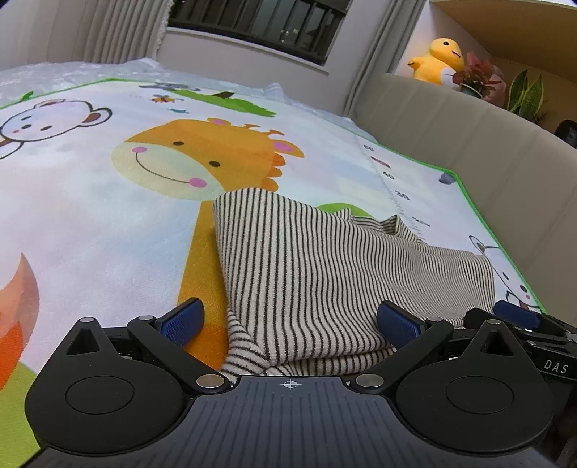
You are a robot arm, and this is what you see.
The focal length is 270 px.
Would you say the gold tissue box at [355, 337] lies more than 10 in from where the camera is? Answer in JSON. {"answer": null}
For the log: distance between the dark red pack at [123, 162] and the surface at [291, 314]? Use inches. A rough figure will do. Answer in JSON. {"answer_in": null}
Check: the play mat at [90, 216] nearer than 3 in to camera? Answer in JSON. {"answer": false}
